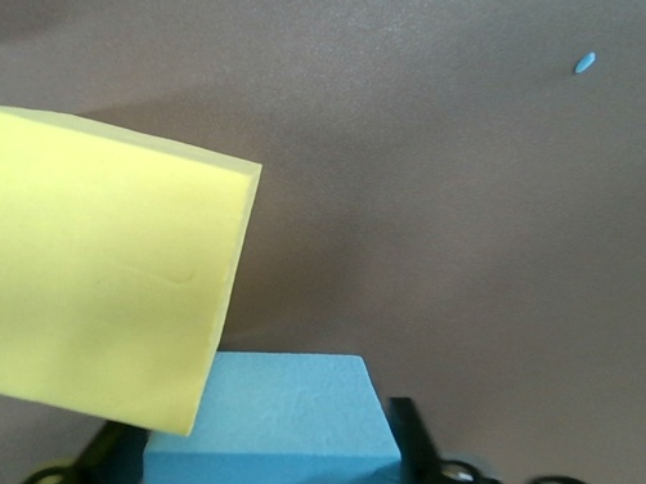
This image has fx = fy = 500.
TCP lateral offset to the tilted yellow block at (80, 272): Left by 4 centimeters
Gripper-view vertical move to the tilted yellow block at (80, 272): Up
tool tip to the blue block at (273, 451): 5 centimeters
